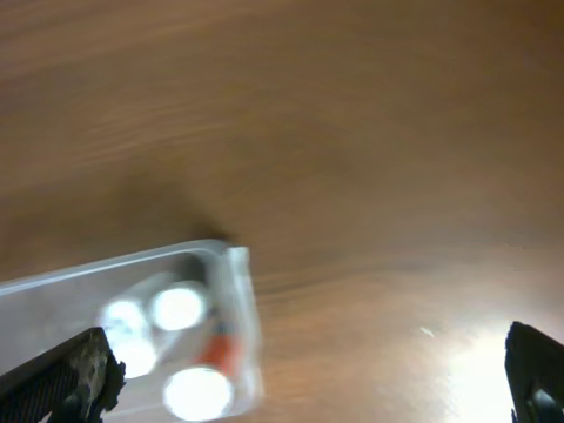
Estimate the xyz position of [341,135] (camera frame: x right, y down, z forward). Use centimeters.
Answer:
(5.6, -7.1, 35.8)

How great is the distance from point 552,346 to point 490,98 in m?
0.331

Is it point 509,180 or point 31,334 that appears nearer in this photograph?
point 509,180

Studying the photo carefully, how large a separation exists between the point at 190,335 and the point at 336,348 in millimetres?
145

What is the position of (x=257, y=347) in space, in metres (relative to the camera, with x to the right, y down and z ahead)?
(-0.024, 0.134, 0.379)

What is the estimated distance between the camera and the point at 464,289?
360 millimetres

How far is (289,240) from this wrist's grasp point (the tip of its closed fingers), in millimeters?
274

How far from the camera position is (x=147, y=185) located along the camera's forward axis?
37.5 centimetres

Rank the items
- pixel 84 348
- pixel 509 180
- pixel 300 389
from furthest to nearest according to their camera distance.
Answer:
pixel 300 389 > pixel 509 180 > pixel 84 348

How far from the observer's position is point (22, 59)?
0.377 m

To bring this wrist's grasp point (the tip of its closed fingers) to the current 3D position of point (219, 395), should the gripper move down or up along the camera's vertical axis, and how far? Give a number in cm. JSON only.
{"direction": "down", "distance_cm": 7.9}

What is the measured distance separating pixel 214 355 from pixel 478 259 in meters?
0.256

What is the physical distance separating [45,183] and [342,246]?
0.984ft

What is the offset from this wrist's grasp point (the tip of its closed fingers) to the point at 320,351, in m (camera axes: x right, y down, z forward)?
(0.035, 0.104, 0.280)

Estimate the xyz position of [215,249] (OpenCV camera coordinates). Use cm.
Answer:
(-6.4, 3.7, 37.4)

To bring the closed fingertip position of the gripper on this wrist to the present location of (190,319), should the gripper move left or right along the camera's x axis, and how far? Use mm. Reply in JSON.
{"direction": "left", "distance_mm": 64}

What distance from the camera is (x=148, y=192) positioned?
375 mm

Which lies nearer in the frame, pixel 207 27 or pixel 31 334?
pixel 207 27

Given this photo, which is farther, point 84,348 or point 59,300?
point 59,300

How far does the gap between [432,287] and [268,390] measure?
0.192 meters

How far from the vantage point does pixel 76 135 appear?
378mm

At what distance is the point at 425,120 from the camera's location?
35.1 cm

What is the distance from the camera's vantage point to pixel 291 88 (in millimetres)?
358

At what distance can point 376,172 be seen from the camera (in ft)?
1.174

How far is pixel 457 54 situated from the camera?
345 millimetres

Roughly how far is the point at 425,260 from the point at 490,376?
13.2cm

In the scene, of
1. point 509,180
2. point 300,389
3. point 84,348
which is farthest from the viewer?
point 300,389
